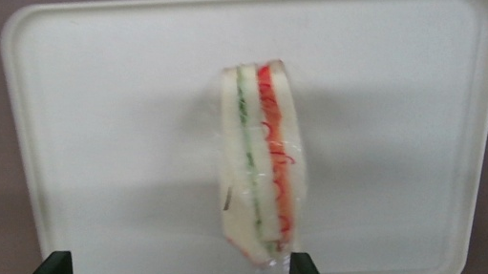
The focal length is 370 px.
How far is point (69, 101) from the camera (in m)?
0.302
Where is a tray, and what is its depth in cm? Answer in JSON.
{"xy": [95, 95], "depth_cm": 30.1}
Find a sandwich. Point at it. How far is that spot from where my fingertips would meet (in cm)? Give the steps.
Where the fingertips would meet: pixel (184, 257), depth ≈ 16.3 cm
Sandwich: pixel (260, 162), depth ≈ 23.8 cm
Forward = object depth - fingertip depth = 23.8 - 16.3 = 7.5 cm
Right of the fingertips ≈ 4.3 cm
Down from the fingertips ≈ -3.7 cm
Distance = √(forward² + right² + down²) = √(7.5² + 4.3² + (-3.7)²) = 9.4 cm
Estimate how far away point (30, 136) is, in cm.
31.0
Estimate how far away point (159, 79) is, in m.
0.297
